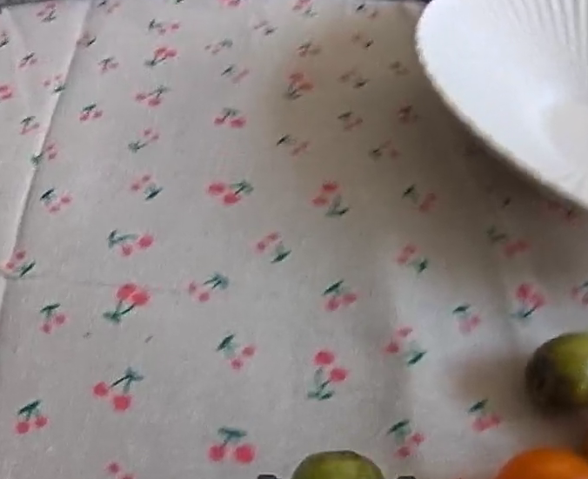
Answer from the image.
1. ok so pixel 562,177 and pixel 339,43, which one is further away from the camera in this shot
Pixel 339,43
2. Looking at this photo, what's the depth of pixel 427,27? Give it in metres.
~0.301 m
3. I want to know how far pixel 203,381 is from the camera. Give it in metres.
~0.214 m
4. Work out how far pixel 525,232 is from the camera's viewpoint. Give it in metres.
~0.268 m
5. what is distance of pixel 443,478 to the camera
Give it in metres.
~0.194 m
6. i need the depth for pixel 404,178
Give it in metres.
~0.283 m
